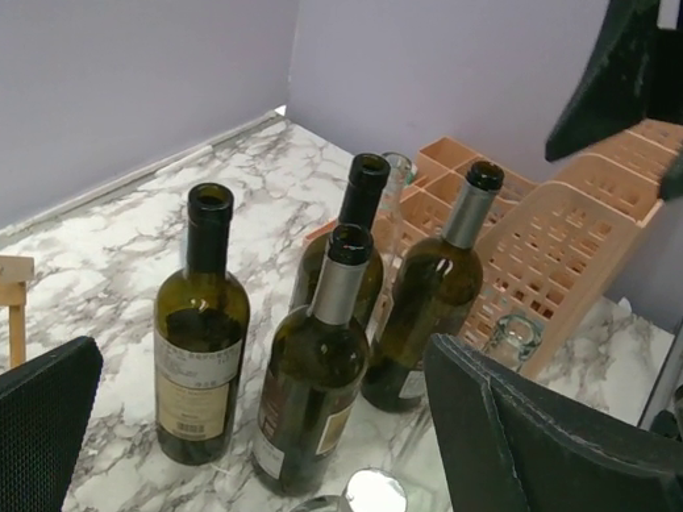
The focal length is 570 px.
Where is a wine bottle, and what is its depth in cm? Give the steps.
Position in the image: (319, 345)
Endpoints: (271, 346), (362, 372)
Size in pixels = √((362 − 271)² + (372 − 346)²) = 95 px
True size ≈ 6.9 cm
Distance = focal length × true size ÷ size in pixels = 570 × 6.9 ÷ 95 = 41.4 cm
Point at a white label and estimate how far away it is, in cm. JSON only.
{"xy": [269, 454], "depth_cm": 49.2}
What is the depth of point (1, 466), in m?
0.098
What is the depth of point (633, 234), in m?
0.458
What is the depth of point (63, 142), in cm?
74.1
